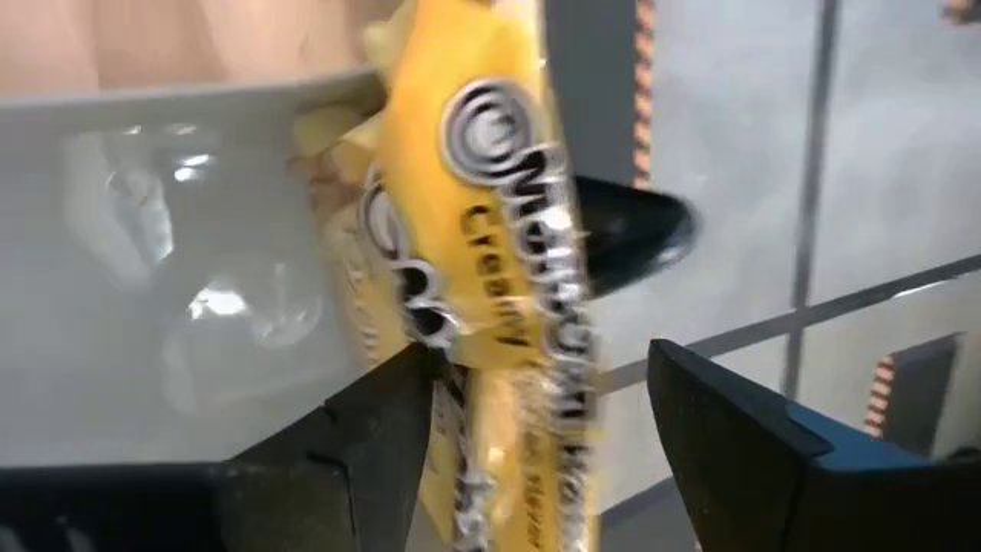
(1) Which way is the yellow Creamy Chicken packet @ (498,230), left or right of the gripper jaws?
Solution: Left
